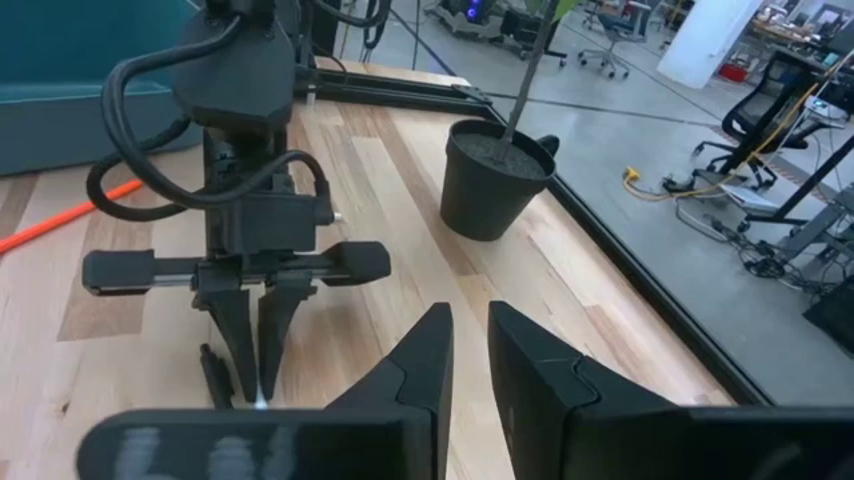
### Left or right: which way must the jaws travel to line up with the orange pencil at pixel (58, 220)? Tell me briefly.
Left, no doubt.

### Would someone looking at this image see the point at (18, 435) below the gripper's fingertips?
Yes.

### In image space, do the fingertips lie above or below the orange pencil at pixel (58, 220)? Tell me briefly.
The fingertips appear below the orange pencil at pixel (58, 220) in the shot.

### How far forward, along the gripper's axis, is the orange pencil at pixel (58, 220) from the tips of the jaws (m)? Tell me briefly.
0.233 meters from the fingertips.

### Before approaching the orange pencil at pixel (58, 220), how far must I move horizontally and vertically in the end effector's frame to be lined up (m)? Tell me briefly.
Move the gripper 0.309 meters left and 0.050 meters down.

